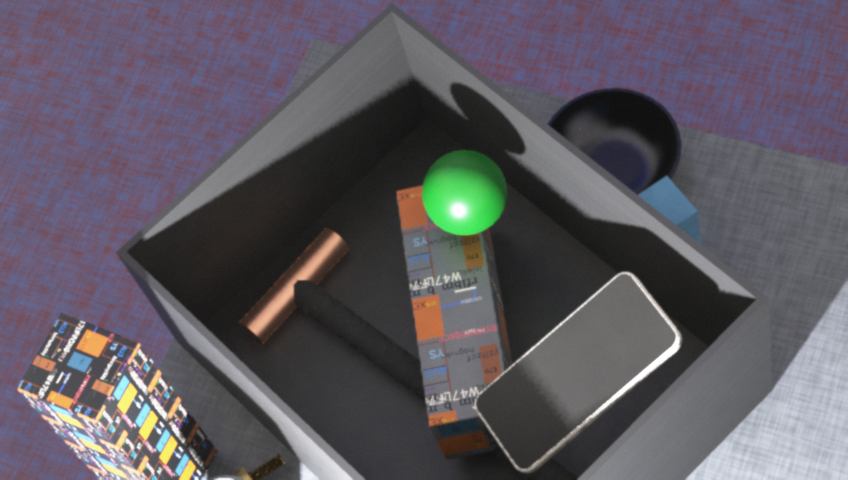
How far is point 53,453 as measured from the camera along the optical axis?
2388 mm

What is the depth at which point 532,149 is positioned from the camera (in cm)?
153.0

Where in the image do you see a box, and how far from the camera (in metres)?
(454,324), 1.498 metres

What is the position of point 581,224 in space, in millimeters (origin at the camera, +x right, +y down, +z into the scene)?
(129, -13, 1575)

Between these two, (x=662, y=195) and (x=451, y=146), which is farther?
(x=451, y=146)

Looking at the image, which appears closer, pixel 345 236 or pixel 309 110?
pixel 309 110

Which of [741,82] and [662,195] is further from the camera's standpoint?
[741,82]

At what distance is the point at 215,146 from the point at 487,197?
1.124m

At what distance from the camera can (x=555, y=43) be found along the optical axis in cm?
253.8

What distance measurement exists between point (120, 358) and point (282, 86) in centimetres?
122.4

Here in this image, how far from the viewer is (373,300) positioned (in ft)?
5.323

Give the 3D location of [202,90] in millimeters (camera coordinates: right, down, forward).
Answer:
(-299, -202, 2601)

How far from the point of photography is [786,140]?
94.98 inches

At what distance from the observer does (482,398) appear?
145.2cm

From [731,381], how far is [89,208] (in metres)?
1.305

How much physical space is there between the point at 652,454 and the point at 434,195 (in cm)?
26.2

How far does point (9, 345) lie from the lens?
2470 millimetres

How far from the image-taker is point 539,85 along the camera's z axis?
2513mm
